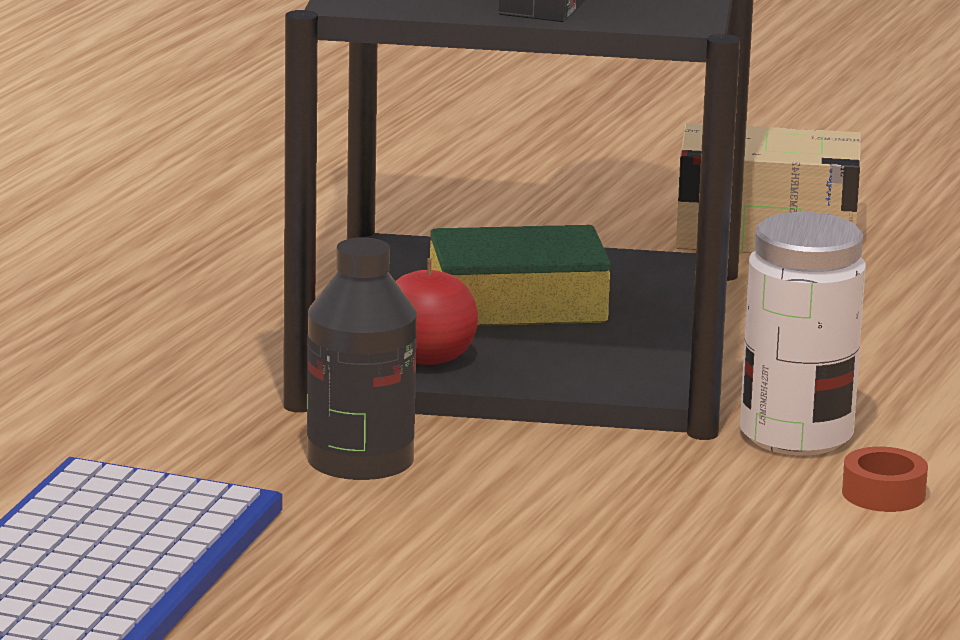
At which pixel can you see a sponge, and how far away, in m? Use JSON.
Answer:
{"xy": [528, 272], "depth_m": 2.192}

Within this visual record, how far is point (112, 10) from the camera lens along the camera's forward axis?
9.311 feet

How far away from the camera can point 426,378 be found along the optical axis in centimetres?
212.5

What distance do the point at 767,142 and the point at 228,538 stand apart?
615mm

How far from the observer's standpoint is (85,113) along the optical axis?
102.49 inches

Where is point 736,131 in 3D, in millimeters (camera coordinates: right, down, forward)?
(164, -121, 2286)

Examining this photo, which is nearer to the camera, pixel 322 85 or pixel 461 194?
pixel 461 194

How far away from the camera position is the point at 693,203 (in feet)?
7.752

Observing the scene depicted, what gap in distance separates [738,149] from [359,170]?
0.247 m

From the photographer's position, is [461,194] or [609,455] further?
[461,194]

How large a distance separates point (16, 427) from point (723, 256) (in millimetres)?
423

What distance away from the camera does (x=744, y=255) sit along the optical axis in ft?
7.770

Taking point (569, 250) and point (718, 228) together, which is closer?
point (718, 228)

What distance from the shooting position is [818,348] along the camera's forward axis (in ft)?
6.689

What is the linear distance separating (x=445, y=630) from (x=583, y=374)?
321 millimetres

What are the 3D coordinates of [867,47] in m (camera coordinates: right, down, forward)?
(0.304, -0.214, 2.798)

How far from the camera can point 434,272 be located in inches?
84.06

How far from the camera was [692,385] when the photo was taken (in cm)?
207.9
